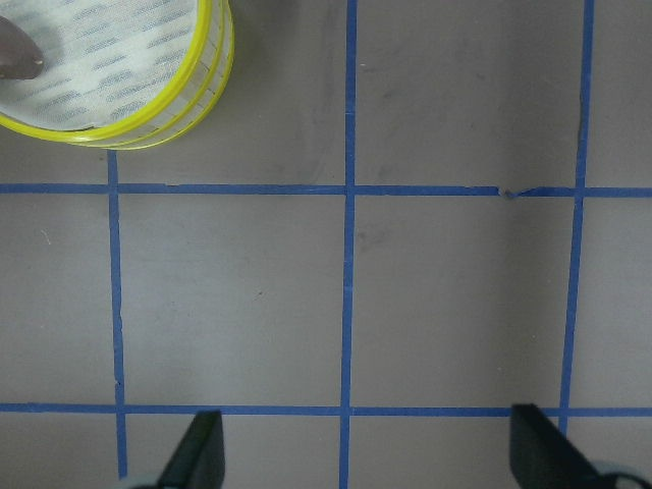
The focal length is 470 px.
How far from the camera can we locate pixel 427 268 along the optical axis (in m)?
0.49

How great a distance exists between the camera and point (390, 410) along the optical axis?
51.0 cm

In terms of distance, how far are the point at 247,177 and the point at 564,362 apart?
390 millimetres

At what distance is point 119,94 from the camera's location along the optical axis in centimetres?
38.8

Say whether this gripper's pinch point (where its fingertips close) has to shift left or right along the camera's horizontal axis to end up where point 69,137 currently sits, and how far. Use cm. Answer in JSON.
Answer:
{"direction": "left", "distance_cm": 21.4}

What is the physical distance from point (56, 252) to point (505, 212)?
0.47 metres

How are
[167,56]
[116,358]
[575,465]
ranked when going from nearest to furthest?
[575,465] < [167,56] < [116,358]

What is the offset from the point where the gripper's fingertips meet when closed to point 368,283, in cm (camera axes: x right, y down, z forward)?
(2.7, -1.5, 33.5)

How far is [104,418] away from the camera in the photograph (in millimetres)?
511

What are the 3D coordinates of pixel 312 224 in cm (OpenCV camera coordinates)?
(-2.1, -1.7, 48.8)

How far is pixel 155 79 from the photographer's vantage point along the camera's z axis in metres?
0.39

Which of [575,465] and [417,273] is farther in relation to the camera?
[417,273]

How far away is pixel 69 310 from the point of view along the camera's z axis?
0.50 meters

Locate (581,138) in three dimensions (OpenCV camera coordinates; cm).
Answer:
(25.3, -10.5, 47.7)

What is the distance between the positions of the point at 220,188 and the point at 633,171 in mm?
424

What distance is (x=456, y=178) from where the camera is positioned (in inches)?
19.00

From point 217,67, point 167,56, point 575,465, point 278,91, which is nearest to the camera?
point 575,465

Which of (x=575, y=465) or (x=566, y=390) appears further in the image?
(x=566, y=390)

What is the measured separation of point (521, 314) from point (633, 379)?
14.5 cm

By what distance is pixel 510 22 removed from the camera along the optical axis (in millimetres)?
465

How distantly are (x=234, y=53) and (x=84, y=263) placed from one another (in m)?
0.27

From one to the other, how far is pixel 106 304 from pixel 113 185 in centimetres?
12.5

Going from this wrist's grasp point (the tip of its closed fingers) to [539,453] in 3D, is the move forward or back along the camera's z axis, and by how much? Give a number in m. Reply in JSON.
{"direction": "back", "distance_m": 0.034}

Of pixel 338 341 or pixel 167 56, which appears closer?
pixel 167 56

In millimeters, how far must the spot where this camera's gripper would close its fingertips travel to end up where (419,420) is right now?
386

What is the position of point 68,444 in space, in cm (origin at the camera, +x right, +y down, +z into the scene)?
(-28.9, 22.4, 51.4)

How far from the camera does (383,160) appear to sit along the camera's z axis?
48.1 cm
